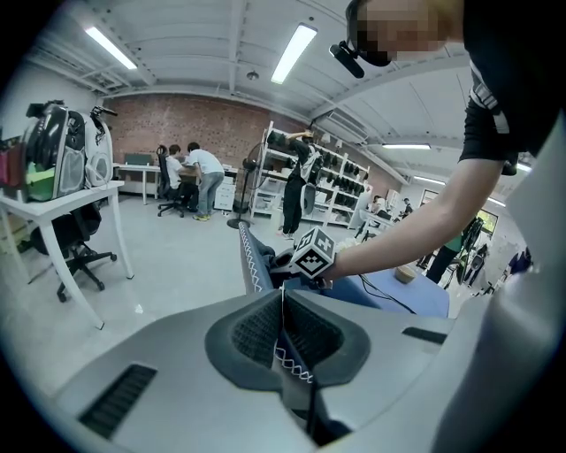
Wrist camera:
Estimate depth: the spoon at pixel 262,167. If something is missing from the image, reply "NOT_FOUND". NOT_FOUND
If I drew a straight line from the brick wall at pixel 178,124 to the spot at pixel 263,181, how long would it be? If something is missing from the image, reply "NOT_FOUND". 2.51 m
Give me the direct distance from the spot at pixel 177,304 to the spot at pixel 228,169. 2.66 m
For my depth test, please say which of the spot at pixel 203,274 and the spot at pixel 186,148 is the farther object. the spot at pixel 186,148
